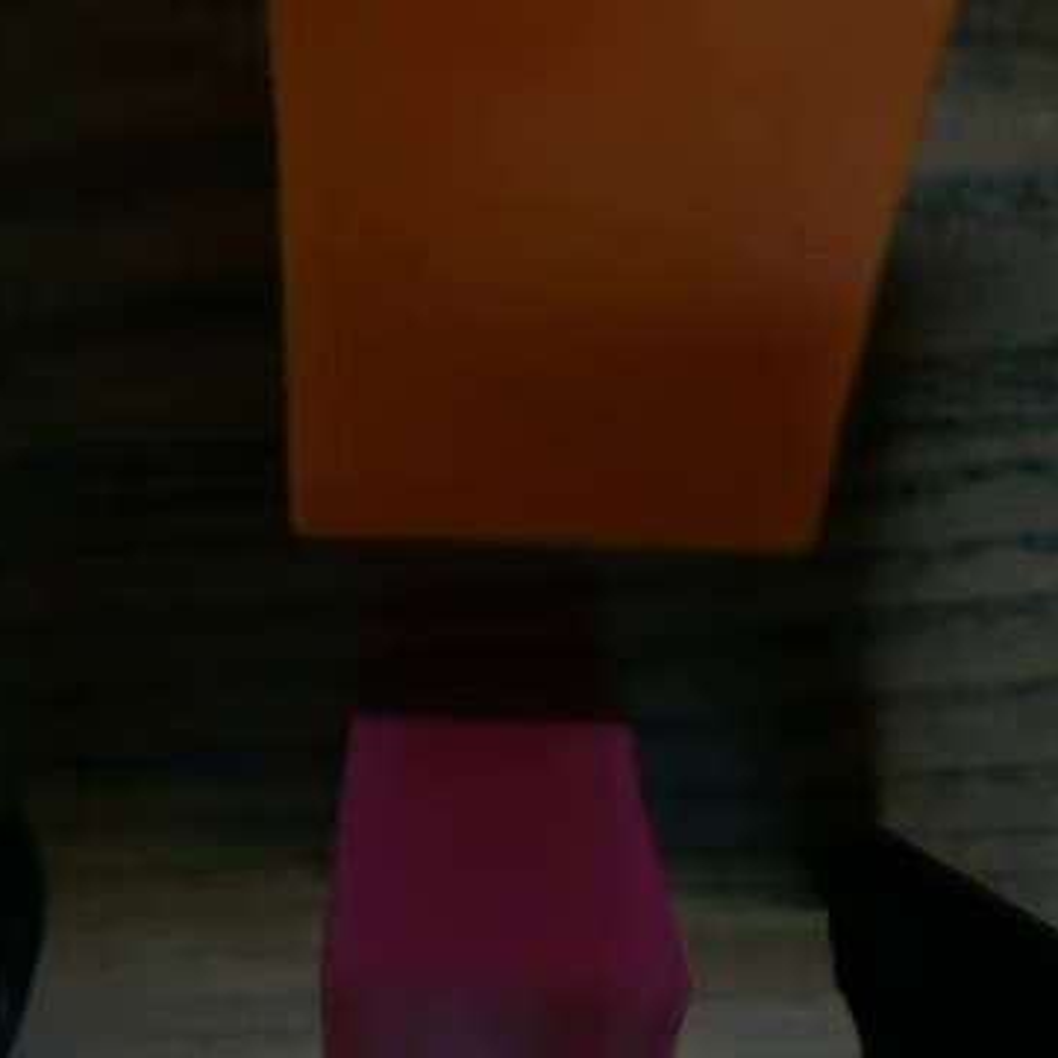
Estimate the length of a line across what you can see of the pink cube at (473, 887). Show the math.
Real span ≈ 2.5 cm
Opposite edges: (333, 887), (671, 887)
Apparent span = 671 − 333 = 338 px
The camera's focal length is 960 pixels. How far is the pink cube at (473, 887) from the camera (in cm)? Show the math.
Depth = focal length × real span ÷ apparent span = 960 × 2.5 ÷ 338 = 7.1 cm
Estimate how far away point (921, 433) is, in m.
0.07
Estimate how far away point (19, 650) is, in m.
0.08
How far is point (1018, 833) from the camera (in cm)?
9.3
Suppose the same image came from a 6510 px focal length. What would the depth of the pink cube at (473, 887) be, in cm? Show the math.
Depth = focal length × real span ÷ apparent span = 6510 × 2.5 ÷ 338 = 48.2 cm
